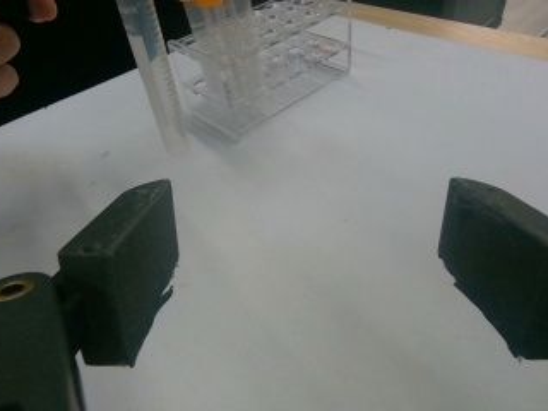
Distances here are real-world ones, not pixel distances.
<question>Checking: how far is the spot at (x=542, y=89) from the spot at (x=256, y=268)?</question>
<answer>About 11.8 in</answer>
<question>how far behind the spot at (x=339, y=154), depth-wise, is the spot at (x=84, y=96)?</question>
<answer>About 5.5 in</answer>
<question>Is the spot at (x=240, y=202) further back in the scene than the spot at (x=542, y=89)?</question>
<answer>No</answer>
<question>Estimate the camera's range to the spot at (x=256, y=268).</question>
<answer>About 9.2 in</answer>
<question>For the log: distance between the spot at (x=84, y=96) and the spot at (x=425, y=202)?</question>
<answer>About 15.7 in</answer>
